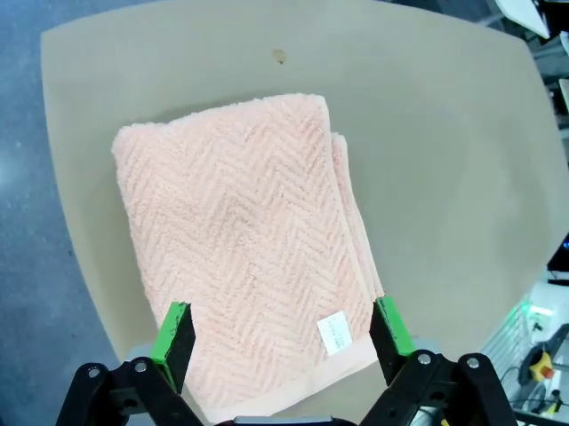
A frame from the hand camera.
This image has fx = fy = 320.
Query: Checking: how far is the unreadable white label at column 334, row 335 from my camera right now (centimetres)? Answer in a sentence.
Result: The unreadable white label at column 334, row 335 sits 28.0 cm from the camera.
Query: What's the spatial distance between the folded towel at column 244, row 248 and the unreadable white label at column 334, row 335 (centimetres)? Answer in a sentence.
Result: Measured point to point, the folded towel at column 244, row 248 and the unreadable white label at column 334, row 335 are 11.7 cm apart.
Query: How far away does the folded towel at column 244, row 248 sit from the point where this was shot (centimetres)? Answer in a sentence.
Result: The camera is separated from the folded towel at column 244, row 248 by 25.5 cm.
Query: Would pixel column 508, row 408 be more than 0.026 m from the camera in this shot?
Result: Yes.
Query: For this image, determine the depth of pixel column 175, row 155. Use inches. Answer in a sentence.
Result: From the viewpoint of this photo, pixel column 175, row 155 is 9.2 in away.
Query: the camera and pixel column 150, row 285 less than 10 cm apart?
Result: No.
